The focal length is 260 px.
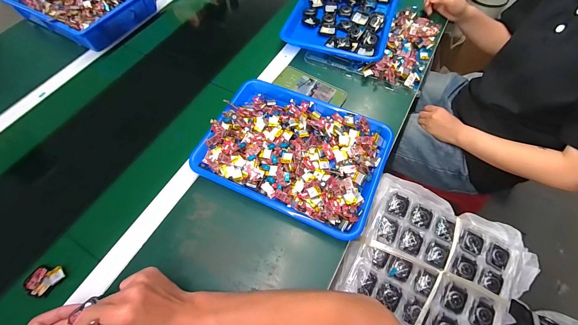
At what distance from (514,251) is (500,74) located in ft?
1.315

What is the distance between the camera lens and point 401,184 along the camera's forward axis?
0.554 meters

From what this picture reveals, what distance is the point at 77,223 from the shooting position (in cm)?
46.2

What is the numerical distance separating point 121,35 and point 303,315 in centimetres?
77.5

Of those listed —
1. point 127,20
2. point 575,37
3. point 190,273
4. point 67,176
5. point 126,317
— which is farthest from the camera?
point 127,20

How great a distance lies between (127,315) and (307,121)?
0.396 m

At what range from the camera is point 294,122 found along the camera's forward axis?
526 millimetres

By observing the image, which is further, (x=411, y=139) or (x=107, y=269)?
(x=411, y=139)

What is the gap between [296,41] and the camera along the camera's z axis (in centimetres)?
63.9

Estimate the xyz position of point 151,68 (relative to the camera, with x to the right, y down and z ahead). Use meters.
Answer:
(-0.352, -0.242, 0.674)

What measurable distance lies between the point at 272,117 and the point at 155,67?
0.376 metres

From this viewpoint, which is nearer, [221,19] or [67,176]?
[67,176]

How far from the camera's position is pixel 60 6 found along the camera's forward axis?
0.687 meters

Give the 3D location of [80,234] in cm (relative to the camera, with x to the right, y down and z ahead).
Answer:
(-35.6, 12.3, 44.9)

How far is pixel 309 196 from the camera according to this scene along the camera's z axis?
44.3 cm

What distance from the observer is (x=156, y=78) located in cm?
69.0

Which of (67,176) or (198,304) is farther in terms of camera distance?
(67,176)

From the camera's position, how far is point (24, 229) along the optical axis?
0.558 metres

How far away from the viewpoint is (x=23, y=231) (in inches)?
21.97

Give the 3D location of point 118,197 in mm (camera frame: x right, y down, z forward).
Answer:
(-305, 62, 470)

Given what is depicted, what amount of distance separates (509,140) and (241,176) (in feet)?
1.927

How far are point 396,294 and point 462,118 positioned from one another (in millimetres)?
489

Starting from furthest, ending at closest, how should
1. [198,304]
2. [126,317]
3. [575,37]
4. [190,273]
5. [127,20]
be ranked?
[127,20] > [575,37] > [190,273] > [198,304] > [126,317]
